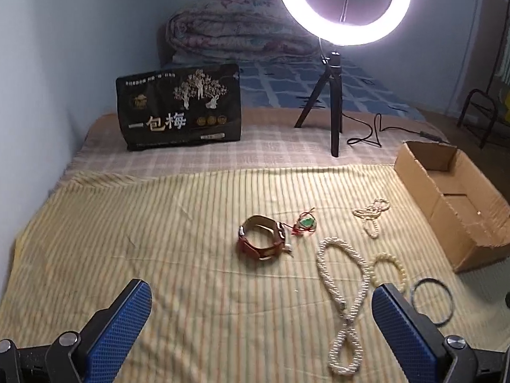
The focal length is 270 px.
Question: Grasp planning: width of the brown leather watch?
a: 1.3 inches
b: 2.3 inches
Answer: b

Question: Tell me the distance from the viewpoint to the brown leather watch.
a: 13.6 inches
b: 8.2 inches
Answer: a

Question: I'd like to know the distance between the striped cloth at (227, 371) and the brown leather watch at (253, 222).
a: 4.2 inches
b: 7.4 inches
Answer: b

